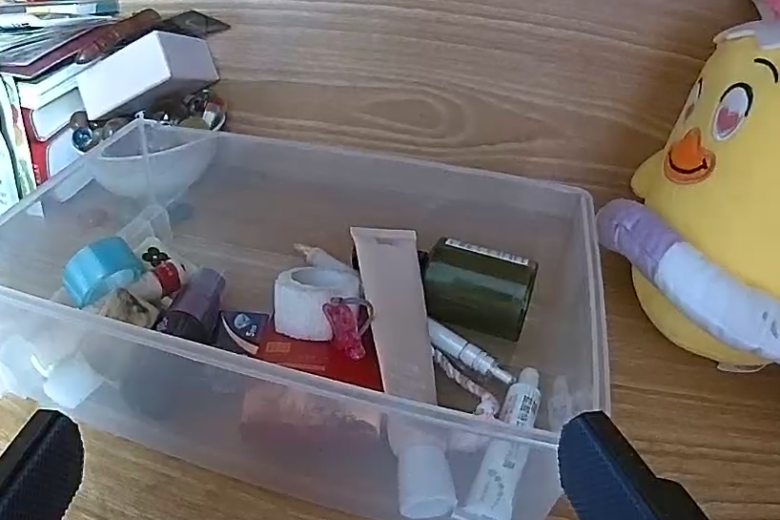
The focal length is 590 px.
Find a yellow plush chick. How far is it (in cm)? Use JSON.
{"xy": [749, 240], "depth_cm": 20.2}
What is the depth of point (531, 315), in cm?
28.8
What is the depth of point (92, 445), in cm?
23.7
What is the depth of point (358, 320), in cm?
25.0
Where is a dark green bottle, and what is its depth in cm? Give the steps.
Location: (479, 288)
Opposite edges: (424, 275), (529, 302)
Apparent size = √((529 − 424)² + (302 − 275)²) = 108 px
Physical size ≈ 5.2 cm
Depth = focal length × physical size / apparent size = 590 × 5.2 / 108 = 28.4 cm
